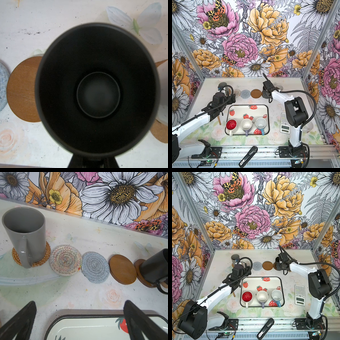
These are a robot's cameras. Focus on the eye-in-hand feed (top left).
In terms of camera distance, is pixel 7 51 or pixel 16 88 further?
pixel 7 51

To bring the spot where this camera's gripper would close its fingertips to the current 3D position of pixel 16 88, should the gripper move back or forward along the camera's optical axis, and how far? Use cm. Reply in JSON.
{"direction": "forward", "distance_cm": 8.7}

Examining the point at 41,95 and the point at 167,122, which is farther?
the point at 167,122

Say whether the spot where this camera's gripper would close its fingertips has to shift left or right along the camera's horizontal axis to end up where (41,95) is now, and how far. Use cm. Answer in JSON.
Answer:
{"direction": "left", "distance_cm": 3.6}

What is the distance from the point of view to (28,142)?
171 millimetres

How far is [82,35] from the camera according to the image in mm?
74

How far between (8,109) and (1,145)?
0.061 meters

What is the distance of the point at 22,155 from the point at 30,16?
25.2cm

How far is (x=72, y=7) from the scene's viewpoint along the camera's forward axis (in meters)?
0.204

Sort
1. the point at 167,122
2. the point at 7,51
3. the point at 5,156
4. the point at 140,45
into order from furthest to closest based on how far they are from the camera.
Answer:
the point at 7,51 → the point at 5,156 → the point at 167,122 → the point at 140,45

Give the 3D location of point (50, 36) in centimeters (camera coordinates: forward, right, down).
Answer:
(20.0, -6.5, -8.7)

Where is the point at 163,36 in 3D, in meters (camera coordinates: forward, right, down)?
(0.165, 0.148, -0.082)

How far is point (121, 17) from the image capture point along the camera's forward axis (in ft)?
0.602

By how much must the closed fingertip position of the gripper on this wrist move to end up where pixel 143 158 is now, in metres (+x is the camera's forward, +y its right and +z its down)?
(0.046, 0.088, 0.057)

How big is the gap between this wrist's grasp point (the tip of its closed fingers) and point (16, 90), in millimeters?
159

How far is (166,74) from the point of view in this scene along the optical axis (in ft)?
0.289

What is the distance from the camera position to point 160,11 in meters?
0.174

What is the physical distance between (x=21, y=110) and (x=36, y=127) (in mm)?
37

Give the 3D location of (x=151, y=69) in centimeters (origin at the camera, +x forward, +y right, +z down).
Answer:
(5.8, 4.4, -0.9)

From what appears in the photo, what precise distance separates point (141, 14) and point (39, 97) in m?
0.225

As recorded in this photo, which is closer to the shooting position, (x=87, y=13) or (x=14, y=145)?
(x=14, y=145)

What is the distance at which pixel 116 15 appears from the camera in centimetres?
18.6

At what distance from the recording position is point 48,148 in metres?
0.164

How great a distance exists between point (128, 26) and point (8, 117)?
275 millimetres

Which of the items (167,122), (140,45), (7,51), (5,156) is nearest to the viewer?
(140,45)

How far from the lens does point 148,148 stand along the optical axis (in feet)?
0.454

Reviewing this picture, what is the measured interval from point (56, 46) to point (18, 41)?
18.6cm
